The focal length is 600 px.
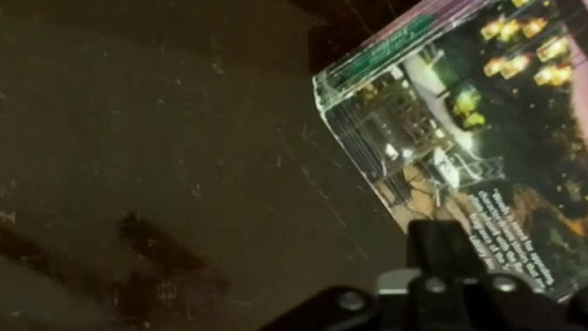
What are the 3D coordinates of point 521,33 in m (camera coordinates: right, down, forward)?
(0.069, -0.040, 0.178)

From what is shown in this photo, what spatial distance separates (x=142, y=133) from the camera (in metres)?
0.24

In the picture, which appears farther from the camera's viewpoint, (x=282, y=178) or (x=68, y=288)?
(x=68, y=288)

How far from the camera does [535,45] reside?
0.586 ft

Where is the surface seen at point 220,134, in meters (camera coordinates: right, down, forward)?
(-0.029, -0.012, 0.238)

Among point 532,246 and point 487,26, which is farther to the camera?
point 532,246

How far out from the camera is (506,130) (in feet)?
0.62

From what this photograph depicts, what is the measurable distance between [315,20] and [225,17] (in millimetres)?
32

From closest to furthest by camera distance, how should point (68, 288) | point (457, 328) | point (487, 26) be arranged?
point (457, 328)
point (487, 26)
point (68, 288)

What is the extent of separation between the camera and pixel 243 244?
10.15 inches

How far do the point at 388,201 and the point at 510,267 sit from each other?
0.158 ft

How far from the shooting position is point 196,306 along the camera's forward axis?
10.85 inches

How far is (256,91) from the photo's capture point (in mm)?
228

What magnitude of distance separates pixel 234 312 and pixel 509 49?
0.550 ft

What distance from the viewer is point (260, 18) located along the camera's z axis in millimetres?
216

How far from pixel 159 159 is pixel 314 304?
142mm

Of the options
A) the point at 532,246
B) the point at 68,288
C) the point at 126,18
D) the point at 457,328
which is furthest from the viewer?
the point at 68,288

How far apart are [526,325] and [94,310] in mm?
230

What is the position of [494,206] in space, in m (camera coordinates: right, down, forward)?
(0.068, 0.014, 0.197)

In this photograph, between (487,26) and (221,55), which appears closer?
(487,26)

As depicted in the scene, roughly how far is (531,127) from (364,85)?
5.5 centimetres

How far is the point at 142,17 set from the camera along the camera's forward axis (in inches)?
8.76

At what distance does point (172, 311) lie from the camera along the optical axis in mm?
279
